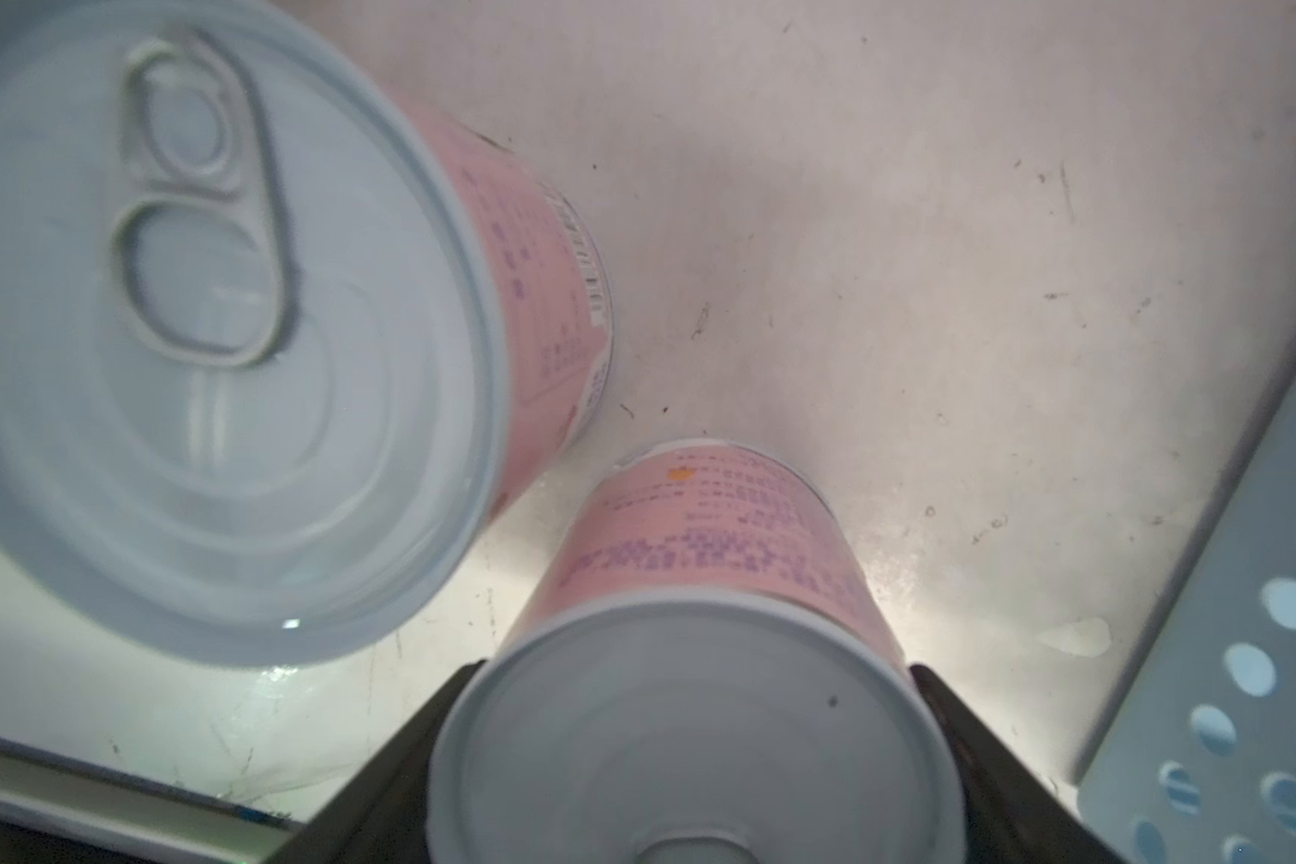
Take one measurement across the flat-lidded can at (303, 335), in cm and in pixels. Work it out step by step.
True size ≈ 7.0 cm
Edges: (303, 27), (303, 661)
Size in pixels = 661 - 27 = 634 px
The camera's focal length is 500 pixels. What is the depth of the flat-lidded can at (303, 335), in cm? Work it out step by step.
Depth = focal length * true size / size in pixels = 500 * 7.0 / 634 = 5.5 cm
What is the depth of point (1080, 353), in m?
0.112
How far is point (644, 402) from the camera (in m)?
0.119
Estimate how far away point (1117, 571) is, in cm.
12.4
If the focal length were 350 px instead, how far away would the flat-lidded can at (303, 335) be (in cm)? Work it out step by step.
Depth = focal length * true size / size in pixels = 350 * 7.0 / 634 = 3.9 cm
